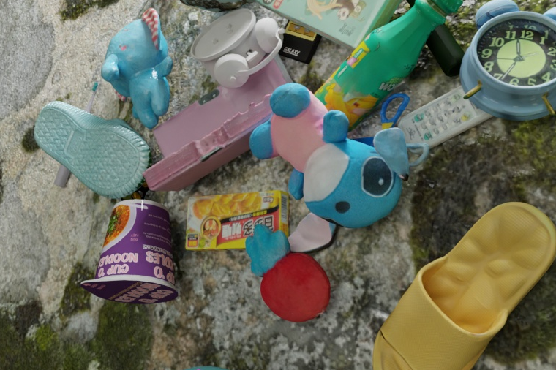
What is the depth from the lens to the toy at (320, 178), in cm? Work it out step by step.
Edges: (299, 83), (357, 227)
Actual span across the view ≈ 18.7 cm
Apparent span = √((357 - 299)² + (227 - 83)²) = 155 px
Focal length ≈ 670 px
Depth = focal length · actual span / apparent span = 670 · 18.7 / 155 = 80.8 cm
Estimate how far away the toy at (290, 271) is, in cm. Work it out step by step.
Edges: (245, 242), (325, 310)
Actual span across the view ≈ 13.0 cm
Apparent span = √((325 - 245)² + (310 - 242)²) = 105 px
Depth = focal length · actual span / apparent span = 670 · 13.0 / 105 = 83.0 cm
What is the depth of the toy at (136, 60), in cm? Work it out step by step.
Edges: (150, 7), (150, 129)
Actual span across the view ≈ 18.8 cm
Apparent span = 129 - 7 = 122 px
Depth = focal length · actual span / apparent span = 670 · 18.8 / 122 = 103.2 cm
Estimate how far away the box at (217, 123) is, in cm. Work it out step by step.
Edges: (278, 55), (150, 189)
Actual span across the view ≈ 25.7 cm
Apparent span = √((278 - 150)² + (189 - 55)²) = 185 px
Depth = focal length · actual span / apparent span = 670 · 25.7 / 185 = 93.1 cm
